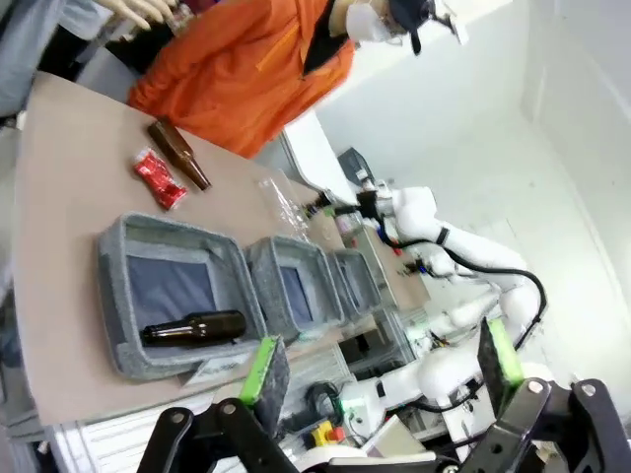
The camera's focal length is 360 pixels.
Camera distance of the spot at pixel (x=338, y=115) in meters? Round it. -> 2.68 m
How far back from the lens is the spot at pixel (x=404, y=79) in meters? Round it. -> 2.46 m
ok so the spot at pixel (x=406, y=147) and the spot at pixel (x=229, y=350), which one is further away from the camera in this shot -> the spot at pixel (x=406, y=147)
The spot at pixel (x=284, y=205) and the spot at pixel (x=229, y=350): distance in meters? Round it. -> 0.66 m
